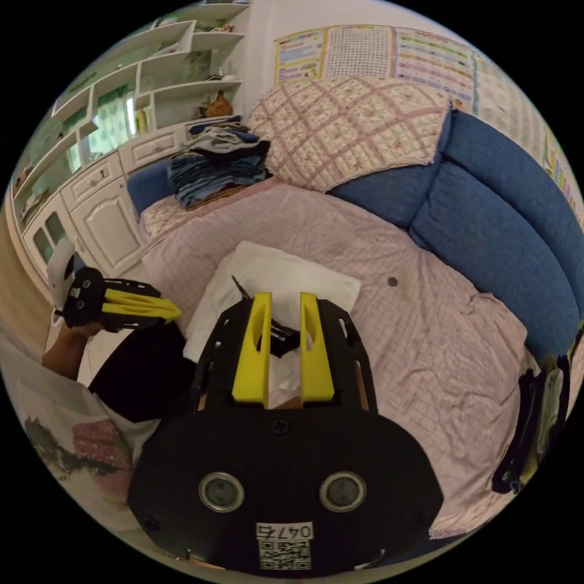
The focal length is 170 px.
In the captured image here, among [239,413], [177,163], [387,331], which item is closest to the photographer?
[239,413]

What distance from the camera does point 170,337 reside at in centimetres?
36.9

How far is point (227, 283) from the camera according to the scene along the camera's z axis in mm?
422

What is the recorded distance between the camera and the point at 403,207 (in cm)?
61.2

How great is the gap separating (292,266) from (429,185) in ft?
2.281

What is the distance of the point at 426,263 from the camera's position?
0.550 metres

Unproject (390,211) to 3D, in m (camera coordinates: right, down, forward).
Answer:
(0.433, -0.391, 0.650)

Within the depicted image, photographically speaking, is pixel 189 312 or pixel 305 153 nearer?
pixel 189 312

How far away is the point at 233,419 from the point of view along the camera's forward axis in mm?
47

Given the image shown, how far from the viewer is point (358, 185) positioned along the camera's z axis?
654 millimetres

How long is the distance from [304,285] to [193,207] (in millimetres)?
818

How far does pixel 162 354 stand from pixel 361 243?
718mm

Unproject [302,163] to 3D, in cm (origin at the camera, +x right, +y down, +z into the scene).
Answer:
(4.0, -70.9, 74.7)

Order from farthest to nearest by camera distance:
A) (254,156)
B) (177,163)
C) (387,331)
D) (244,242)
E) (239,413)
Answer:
(254,156), (177,163), (244,242), (387,331), (239,413)

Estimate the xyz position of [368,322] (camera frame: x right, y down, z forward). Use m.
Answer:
(0.184, 0.061, 0.403)

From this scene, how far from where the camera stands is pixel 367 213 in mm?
712

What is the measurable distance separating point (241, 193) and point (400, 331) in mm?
973

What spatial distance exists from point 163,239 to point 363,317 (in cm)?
82.4

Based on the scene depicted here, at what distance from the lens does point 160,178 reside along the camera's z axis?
765 millimetres

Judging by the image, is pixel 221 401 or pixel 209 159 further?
pixel 209 159

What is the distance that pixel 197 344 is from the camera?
12.30 inches

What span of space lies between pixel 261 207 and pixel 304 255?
39.2 cm

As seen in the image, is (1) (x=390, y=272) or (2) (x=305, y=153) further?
(2) (x=305, y=153)
